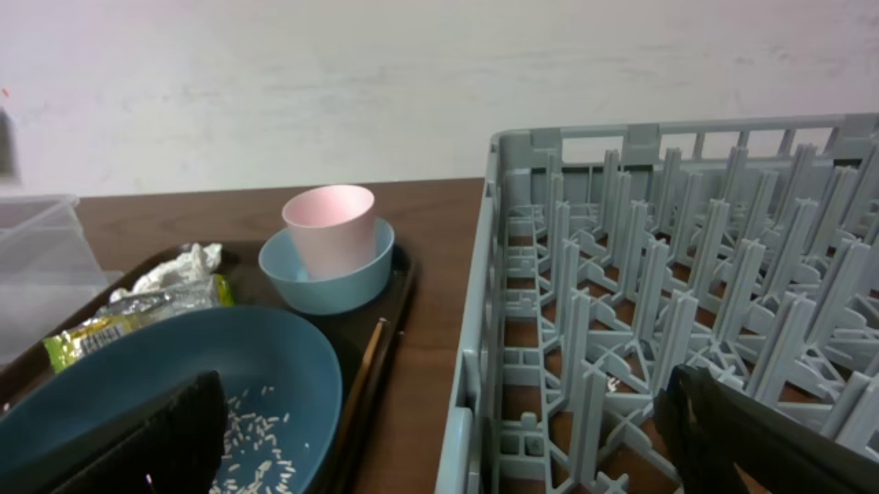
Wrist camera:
lateral delta fingertips to the light blue bowl at column 334, row 295
(in centimetres)
left by 8.3 centimetres
fingertips—the pink cup distance in centimetres?
27.3 centimetres
